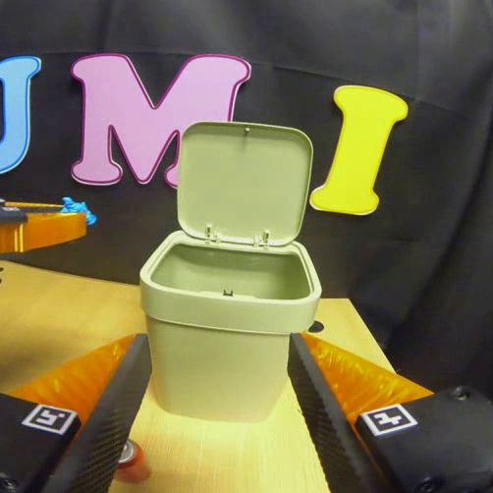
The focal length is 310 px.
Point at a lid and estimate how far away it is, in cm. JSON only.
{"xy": [244, 165], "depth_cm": 44.9}
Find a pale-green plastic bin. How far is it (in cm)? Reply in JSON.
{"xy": [231, 283], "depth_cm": 52.8}
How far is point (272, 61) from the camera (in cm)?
52.1
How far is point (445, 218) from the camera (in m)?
0.62
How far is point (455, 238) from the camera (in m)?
0.62
